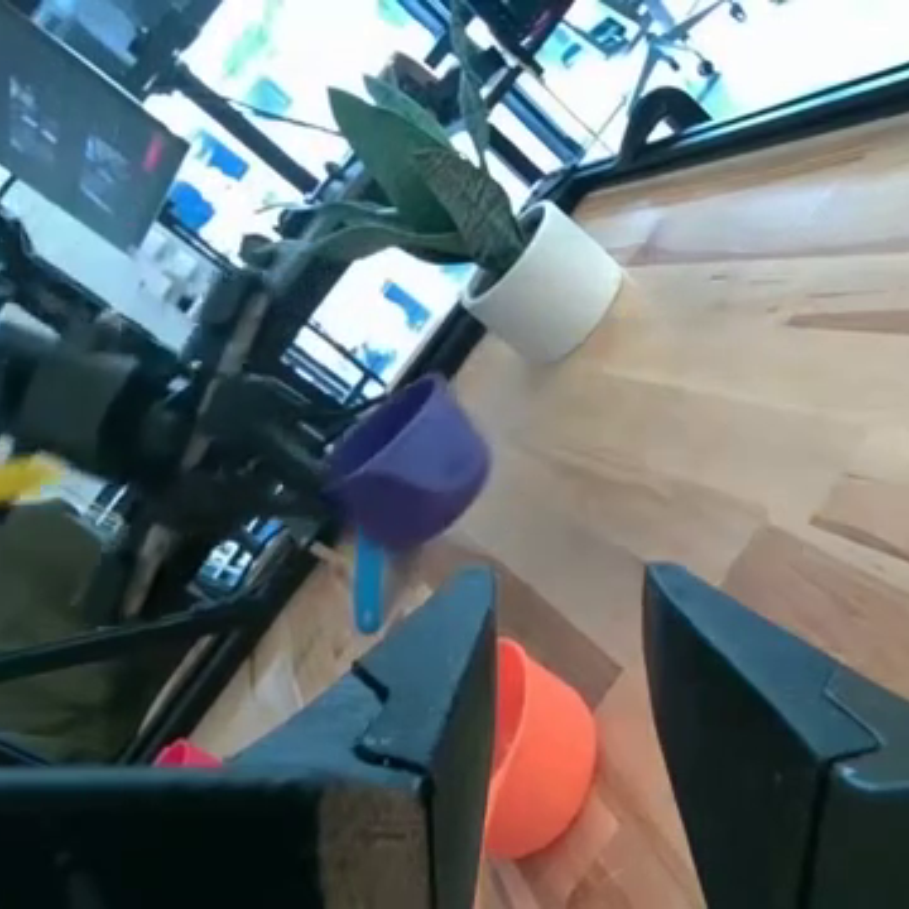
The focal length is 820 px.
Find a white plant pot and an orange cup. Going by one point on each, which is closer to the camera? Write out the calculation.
White plant pot: at (544, 304), depth ≈ 56.6 cm
Orange cup: at (544, 766), depth ≈ 30.0 cm
Comparison: 30.0 < 56.6
Closer to the camera: orange cup
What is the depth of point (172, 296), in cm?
305.2
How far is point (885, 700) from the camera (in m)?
0.07
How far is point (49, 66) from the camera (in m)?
1.06
